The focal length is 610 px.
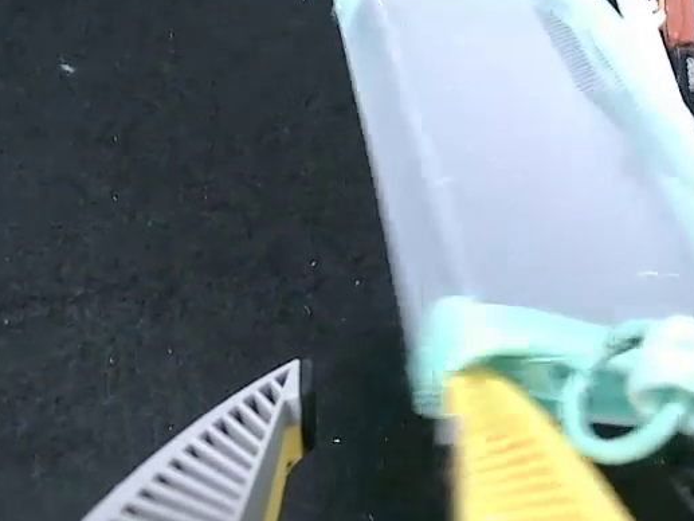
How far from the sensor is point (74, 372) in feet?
0.63

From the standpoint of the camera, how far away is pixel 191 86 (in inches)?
9.95

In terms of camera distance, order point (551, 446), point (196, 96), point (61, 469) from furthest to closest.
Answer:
point (196, 96), point (61, 469), point (551, 446)

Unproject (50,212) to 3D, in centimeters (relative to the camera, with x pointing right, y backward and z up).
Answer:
(-10.7, -22.0, 1.7)

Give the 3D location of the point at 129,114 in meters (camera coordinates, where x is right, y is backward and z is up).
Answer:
(-0.086, -0.244, 0.058)

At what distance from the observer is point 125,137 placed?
0.782ft

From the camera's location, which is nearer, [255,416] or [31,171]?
[255,416]

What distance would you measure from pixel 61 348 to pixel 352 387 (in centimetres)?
9.4

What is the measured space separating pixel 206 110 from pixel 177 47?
0.04 meters

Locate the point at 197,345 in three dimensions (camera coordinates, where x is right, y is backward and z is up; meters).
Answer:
(-0.049, -0.198, -0.028)

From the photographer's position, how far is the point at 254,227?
0.22 m

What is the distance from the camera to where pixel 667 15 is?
0.912ft

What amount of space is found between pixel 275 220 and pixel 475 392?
12.9cm

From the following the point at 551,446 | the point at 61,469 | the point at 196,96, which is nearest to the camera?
the point at 551,446

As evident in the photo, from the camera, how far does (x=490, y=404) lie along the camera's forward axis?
4.20 inches

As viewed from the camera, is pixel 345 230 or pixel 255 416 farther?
pixel 345 230

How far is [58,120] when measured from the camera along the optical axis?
241 millimetres

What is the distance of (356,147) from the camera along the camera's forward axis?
0.795ft

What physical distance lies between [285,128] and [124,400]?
0.12 m

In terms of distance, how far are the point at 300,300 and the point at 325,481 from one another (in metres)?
0.06

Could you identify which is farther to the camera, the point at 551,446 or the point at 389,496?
the point at 389,496

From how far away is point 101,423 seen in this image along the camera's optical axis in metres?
0.18

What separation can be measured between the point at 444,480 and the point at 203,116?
0.16 metres
